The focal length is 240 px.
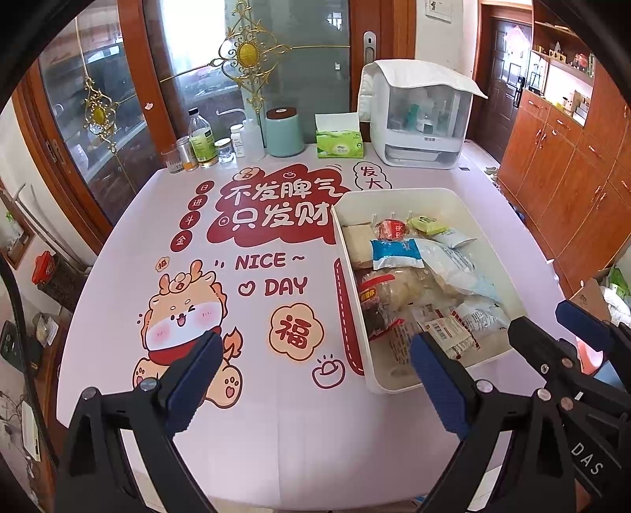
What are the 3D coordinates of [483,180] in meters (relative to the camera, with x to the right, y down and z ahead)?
(0.500, -0.258, 0.556)

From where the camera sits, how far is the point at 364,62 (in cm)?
48.8

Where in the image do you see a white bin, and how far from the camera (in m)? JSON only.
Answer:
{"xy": [394, 201], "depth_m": 0.402}

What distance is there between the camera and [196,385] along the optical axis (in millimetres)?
81

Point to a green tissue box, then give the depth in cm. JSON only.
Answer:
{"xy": [339, 142], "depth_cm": 57.8}

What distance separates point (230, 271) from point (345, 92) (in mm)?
606

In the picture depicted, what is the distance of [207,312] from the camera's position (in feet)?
1.176

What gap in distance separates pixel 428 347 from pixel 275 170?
0.602 meters

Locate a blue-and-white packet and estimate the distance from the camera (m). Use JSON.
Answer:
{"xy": [394, 253], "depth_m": 0.321}

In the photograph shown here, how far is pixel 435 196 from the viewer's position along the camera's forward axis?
0.398 m

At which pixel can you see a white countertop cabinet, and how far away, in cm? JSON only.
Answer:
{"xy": [422, 118], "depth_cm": 47.2}

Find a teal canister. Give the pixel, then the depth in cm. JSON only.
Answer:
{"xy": [284, 134], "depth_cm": 57.9}

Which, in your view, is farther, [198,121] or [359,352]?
[198,121]

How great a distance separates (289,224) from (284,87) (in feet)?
1.489

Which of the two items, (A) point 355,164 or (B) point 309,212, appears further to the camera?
(A) point 355,164

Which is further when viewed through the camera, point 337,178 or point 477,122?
point 477,122

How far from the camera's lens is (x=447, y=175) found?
56.5cm

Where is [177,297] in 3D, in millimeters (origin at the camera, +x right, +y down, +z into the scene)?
(-240, 53, 377)

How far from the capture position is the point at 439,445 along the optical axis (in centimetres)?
21.9

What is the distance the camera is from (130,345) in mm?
321

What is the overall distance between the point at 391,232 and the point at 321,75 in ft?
1.714

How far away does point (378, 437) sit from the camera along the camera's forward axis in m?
0.239

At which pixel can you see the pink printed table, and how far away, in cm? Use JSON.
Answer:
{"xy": [276, 434], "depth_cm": 25.0}
